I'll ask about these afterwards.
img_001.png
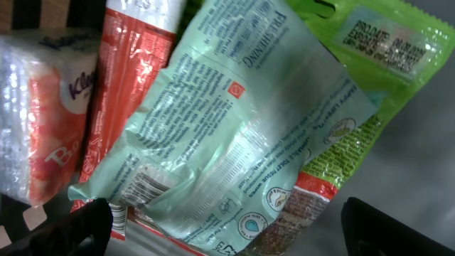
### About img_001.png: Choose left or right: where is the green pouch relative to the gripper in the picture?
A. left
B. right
B. right

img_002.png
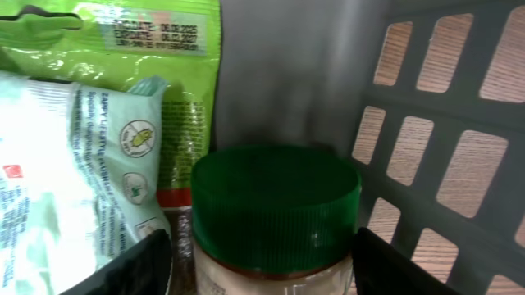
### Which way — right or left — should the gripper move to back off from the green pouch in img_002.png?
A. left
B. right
B. right

